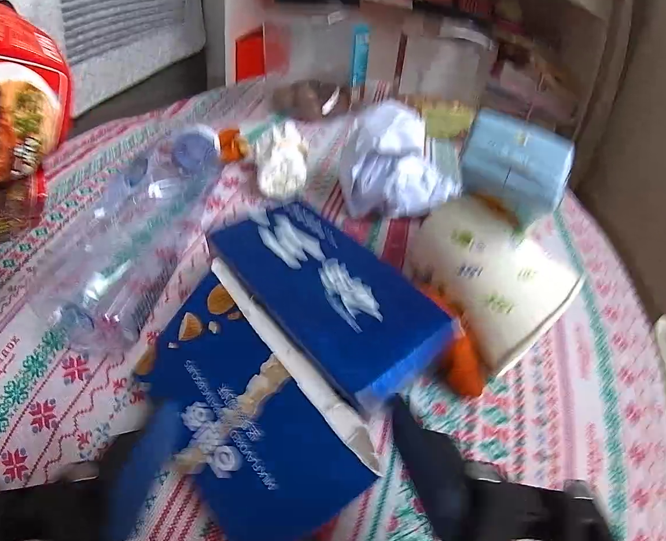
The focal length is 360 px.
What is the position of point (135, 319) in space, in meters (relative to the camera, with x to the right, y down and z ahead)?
(-0.098, 0.023, 0.157)

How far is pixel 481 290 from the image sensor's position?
0.156 m

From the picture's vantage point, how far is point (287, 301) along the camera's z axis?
12.9 cm

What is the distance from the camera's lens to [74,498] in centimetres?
4.8

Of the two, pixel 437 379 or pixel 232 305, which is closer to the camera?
pixel 232 305

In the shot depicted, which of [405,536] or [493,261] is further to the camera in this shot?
[493,261]

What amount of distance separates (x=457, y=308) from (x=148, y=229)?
189 mm

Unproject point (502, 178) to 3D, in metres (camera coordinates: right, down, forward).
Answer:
(0.076, -0.042, 0.143)

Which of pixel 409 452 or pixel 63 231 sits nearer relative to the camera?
pixel 409 452

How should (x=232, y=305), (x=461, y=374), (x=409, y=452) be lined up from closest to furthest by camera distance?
(x=409, y=452), (x=232, y=305), (x=461, y=374)

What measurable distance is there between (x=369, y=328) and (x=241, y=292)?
4.7cm

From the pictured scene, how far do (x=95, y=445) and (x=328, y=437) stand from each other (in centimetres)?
9.9

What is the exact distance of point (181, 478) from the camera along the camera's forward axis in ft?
0.355

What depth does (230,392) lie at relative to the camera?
0.342 ft

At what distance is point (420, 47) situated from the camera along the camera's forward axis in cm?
32.9

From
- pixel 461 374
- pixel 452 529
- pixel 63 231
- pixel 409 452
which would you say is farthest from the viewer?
pixel 63 231

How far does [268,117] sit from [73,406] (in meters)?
0.357

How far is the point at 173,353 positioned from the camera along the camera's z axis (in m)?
0.117

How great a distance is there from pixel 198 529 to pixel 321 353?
79mm

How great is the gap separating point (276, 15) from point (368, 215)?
0.254 metres

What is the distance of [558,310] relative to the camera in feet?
0.458

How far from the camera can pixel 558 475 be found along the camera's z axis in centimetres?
12.5

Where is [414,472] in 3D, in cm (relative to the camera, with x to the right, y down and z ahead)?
(2.3, 5.1, 8.0)
